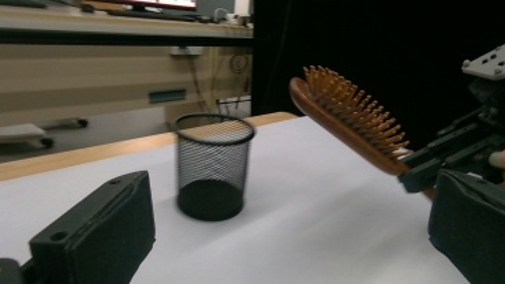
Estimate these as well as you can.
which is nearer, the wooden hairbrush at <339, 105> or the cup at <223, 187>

The wooden hairbrush is nearer the lens.

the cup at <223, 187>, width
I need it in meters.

Around 0.073 m across.

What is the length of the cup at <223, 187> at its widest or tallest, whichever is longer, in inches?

Looks like 4.9 in.

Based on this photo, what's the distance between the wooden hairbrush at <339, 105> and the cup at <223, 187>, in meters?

Best guess: 0.142 m.

